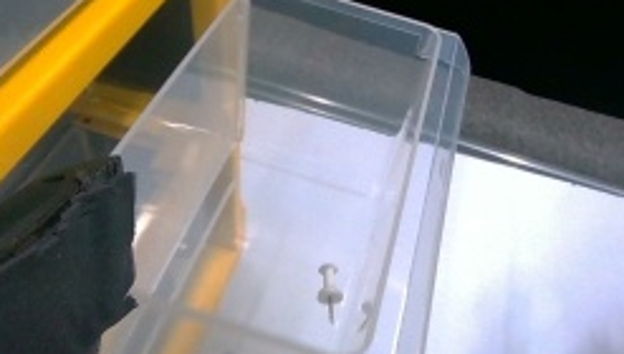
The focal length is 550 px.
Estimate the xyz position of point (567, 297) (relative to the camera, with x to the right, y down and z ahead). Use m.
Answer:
(0.164, 0.077, 0.344)

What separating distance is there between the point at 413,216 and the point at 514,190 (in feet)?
0.950

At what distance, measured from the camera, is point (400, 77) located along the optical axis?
0.615ft

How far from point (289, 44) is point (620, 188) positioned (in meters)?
1.231

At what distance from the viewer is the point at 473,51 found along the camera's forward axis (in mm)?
1239

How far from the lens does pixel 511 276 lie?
1.147 ft

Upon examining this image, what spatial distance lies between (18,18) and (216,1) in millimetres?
86

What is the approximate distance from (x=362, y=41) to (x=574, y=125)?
4.225 ft

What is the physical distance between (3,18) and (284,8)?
0.093 m

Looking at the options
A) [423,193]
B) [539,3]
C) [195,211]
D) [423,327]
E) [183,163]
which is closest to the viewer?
[423,327]

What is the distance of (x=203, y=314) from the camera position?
0.107m

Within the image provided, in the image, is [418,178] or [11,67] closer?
[11,67]

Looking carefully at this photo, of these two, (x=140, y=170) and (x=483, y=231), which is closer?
(x=140, y=170)

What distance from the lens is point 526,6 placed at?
1.112m

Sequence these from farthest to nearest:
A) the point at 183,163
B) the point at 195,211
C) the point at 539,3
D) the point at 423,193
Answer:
the point at 539,3
the point at 195,211
the point at 183,163
the point at 423,193

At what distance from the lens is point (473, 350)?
0.316 m

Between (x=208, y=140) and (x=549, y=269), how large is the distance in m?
0.261

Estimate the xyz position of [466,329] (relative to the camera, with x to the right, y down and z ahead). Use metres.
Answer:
(0.092, 0.091, 0.324)

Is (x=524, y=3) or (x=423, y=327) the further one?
(x=524, y=3)

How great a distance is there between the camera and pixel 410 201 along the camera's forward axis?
13.5 centimetres

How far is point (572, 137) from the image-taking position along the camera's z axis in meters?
1.276

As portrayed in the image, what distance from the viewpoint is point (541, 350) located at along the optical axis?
1.047ft

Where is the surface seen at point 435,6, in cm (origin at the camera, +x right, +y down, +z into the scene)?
(27.3, -37.5, 117.8)
